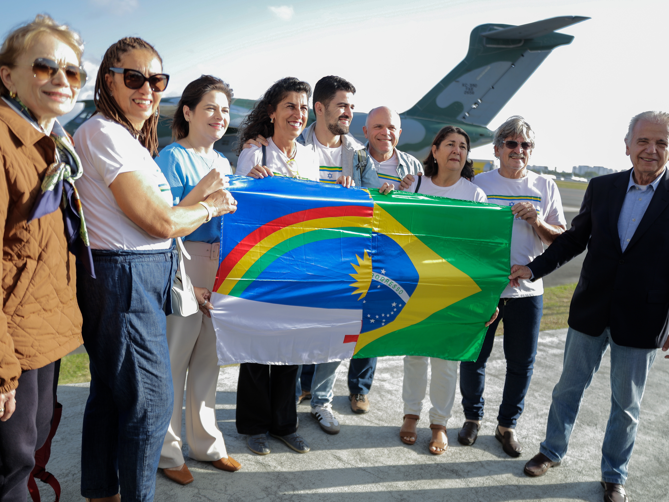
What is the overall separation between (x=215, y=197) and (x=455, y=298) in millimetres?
1592

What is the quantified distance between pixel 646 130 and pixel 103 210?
2.63m

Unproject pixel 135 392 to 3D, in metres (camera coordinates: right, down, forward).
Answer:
(-0.77, 0.55, 1.84)

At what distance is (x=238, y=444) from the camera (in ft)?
9.68

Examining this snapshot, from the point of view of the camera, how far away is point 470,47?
16.3 m

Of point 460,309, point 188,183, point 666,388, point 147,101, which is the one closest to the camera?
point 147,101

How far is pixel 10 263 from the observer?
1.47 m

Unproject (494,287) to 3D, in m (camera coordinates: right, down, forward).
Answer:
(0.98, 0.23, 2.93)

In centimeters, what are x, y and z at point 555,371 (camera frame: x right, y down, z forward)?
(203, 110, 438)

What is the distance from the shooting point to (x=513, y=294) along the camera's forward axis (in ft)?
9.77

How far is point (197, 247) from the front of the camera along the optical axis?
2593 mm

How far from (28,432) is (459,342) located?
2.23 metres

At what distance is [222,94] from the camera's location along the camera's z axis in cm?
265

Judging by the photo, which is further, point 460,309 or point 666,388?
point 666,388

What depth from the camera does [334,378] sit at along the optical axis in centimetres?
340

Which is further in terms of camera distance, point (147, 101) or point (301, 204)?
point (301, 204)

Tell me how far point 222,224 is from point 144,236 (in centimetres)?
77

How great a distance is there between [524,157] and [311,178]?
4.55 ft

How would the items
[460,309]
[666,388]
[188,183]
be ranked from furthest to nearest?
[666,388], [460,309], [188,183]

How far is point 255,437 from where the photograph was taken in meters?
2.90

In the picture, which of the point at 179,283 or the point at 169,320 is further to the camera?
the point at 169,320

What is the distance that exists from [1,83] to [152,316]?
933 millimetres

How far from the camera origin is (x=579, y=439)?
3.27 metres
